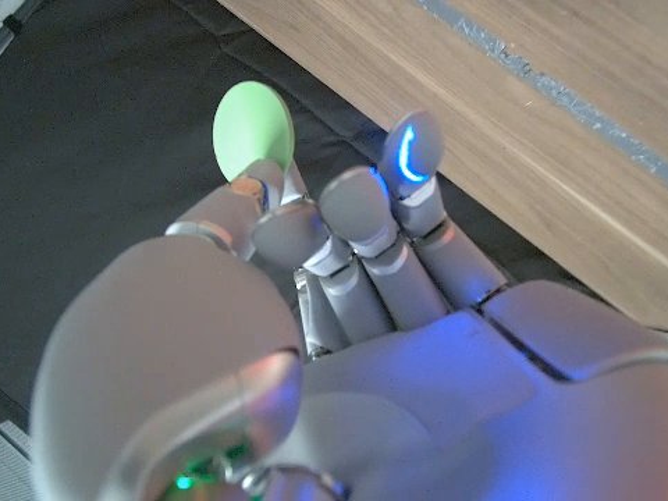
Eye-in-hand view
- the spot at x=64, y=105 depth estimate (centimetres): 61.4
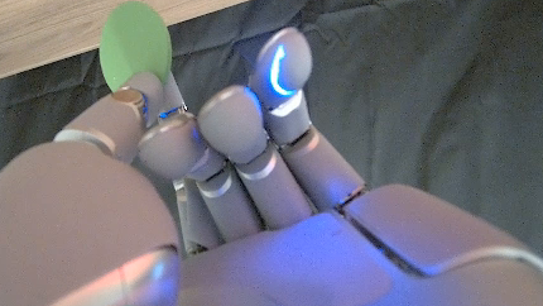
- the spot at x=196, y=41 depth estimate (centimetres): 49.8
